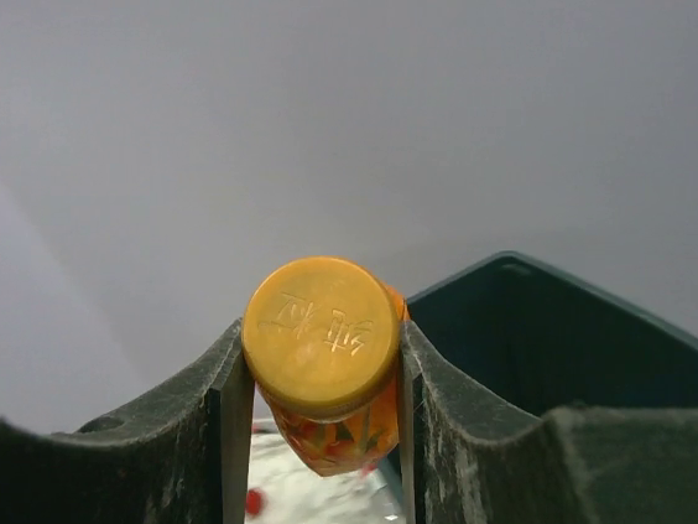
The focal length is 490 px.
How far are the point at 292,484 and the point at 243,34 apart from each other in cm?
69.6

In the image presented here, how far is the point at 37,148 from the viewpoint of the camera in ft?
2.454

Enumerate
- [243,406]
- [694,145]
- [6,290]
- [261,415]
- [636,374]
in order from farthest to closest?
1. [261,415]
2. [6,290]
3. [694,145]
4. [636,374]
5. [243,406]

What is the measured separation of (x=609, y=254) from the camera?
630 millimetres

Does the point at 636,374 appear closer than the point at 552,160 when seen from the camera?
Yes

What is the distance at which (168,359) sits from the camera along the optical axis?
97.2 centimetres

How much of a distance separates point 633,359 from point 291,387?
1.470ft

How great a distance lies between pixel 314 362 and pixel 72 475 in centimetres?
7.7

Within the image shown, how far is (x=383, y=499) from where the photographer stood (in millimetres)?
684

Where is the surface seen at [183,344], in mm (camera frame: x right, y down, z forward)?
(-319, 161, 935)

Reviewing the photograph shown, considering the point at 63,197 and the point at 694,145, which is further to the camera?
the point at 63,197

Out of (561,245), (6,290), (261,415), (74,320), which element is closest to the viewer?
(561,245)

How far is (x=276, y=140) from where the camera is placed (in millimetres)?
653

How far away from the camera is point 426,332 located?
0.581m

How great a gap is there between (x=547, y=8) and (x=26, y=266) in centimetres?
86.8

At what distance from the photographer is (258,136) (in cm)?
65.6

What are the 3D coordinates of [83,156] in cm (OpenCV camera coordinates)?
(-40.5, -16.0, 73.8)

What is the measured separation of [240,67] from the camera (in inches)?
23.96

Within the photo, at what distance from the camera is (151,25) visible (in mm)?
603

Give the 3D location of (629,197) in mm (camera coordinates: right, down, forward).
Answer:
(340, -78, 583)

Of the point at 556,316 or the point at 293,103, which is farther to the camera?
the point at 293,103

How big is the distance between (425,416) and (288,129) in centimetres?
58.8

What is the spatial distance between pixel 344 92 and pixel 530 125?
0.736 feet
